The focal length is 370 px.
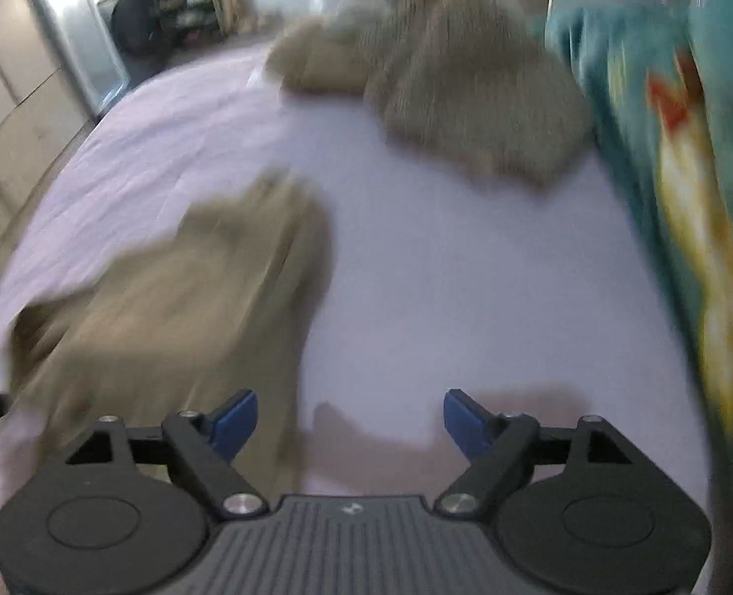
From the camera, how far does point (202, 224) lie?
0.870 feet

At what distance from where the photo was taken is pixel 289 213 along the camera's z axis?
25.4 centimetres

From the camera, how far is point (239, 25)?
2115 millimetres

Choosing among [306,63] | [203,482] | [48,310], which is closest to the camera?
[203,482]

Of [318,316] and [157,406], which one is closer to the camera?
[157,406]

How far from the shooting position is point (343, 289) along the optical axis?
0.265m

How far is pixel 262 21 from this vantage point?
6.931 ft

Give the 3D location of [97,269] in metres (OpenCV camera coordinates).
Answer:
(-0.256, -0.029, 0.286)

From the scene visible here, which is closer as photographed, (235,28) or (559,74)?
(559,74)

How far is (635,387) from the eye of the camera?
21.0 cm

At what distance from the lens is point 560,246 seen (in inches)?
10.87

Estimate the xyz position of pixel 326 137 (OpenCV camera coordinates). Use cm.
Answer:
(-4.0, -16.7, 35.9)

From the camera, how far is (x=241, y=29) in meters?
2.116

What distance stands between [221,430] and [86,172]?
0.500m

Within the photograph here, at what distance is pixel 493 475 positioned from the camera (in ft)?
0.207

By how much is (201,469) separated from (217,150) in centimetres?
38.1

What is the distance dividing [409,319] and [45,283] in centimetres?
37.1

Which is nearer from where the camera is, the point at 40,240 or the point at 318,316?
the point at 318,316

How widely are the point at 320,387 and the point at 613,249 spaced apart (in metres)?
0.271

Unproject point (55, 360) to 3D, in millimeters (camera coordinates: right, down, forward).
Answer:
(-191, 37, 165)

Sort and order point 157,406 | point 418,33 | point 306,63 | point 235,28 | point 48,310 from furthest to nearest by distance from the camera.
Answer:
1. point 235,28
2. point 306,63
3. point 418,33
4. point 48,310
5. point 157,406

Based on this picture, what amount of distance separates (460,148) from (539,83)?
0.385 ft

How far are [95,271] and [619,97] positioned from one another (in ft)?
1.792
